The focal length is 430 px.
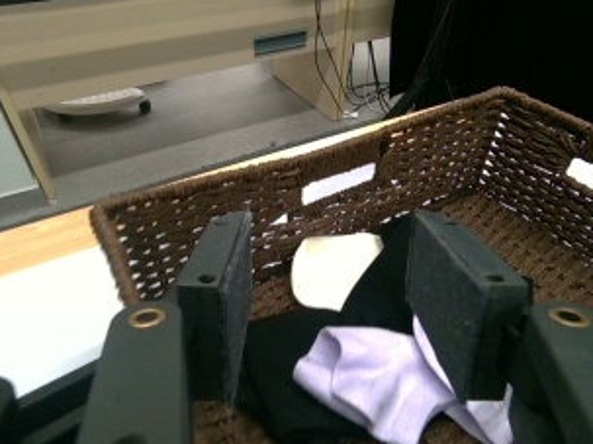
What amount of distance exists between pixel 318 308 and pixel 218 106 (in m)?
1.812

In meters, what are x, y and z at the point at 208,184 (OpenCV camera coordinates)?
(-0.061, -0.026, 0.295)

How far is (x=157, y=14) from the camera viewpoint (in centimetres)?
131.3

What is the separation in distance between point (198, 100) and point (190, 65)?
589mm

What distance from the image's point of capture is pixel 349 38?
1696 mm

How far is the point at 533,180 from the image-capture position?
1.343 ft

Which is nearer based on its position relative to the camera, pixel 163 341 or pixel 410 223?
pixel 163 341

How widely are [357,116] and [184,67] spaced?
2.651 ft

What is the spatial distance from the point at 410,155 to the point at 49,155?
169.1 centimetres

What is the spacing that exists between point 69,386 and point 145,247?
245 millimetres

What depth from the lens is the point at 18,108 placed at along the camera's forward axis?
1276 millimetres

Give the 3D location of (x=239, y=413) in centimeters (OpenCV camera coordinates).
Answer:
(-3.8, 12.8, 28.1)

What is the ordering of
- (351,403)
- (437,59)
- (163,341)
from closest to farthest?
(163,341) → (351,403) → (437,59)

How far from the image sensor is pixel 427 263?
9.5cm

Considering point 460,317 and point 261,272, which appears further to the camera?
point 261,272

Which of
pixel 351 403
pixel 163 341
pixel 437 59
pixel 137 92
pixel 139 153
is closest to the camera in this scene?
pixel 163 341

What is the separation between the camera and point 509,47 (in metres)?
1.401

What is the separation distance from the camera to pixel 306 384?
270 millimetres

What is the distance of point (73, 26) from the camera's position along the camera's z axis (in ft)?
3.995

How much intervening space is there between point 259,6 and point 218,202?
1.361 meters

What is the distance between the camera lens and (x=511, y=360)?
2.83 inches

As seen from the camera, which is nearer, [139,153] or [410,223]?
[410,223]

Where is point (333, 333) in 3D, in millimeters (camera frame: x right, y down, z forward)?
(25, 77, 292)
